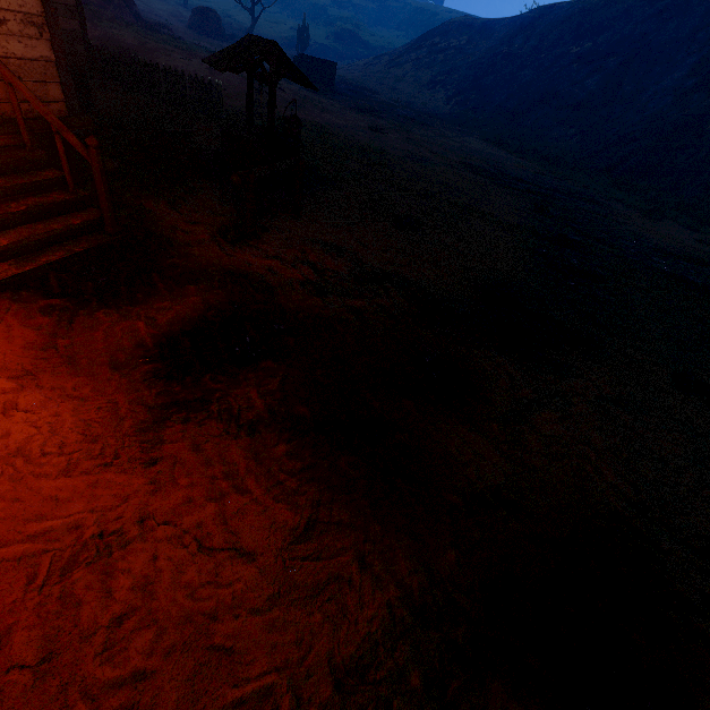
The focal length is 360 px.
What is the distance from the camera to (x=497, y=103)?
3076 cm

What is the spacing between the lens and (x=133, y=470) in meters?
2.42

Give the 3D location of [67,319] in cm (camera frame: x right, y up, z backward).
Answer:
(-270, 33, -339)

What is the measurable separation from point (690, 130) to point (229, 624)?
2766 centimetres

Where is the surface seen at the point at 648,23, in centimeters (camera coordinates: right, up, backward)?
(2188, 2476, -2733)

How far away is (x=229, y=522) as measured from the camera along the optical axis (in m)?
2.29

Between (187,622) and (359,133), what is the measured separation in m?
17.3

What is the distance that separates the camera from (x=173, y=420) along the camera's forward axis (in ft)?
9.10

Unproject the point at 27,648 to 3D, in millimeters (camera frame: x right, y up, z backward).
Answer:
(-1506, -1350, -1651)

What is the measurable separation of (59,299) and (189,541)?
9.49ft

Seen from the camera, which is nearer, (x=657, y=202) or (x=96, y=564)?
(x=96, y=564)

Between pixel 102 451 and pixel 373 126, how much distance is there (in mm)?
19888

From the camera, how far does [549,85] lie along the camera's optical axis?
28767 millimetres

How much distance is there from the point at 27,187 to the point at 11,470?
3469 mm

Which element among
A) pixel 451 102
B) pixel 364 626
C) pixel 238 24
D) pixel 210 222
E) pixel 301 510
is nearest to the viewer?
pixel 364 626

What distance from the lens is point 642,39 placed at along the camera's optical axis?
88.1 ft

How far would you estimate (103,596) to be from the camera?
1867mm

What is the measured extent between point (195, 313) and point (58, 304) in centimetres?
124

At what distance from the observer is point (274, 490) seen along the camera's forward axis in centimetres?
250

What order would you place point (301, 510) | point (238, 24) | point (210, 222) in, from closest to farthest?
point (301, 510) → point (210, 222) → point (238, 24)

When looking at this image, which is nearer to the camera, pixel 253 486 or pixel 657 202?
pixel 253 486

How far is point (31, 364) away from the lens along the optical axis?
9.55 feet

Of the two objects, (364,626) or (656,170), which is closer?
(364,626)
